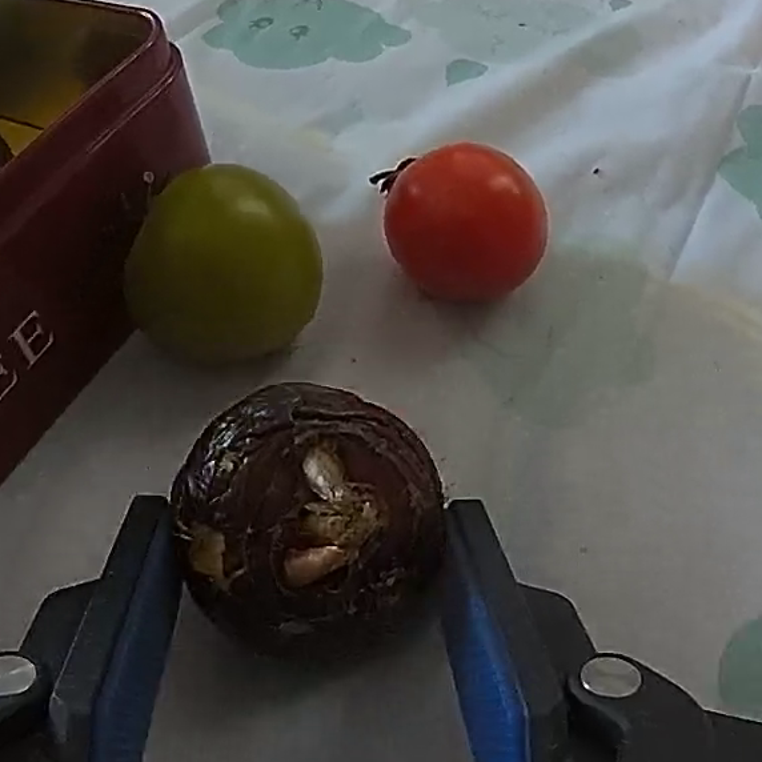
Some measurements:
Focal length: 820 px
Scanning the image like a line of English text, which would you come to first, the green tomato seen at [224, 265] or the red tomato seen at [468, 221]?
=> The green tomato.
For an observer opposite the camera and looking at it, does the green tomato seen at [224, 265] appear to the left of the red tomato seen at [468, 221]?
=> No.
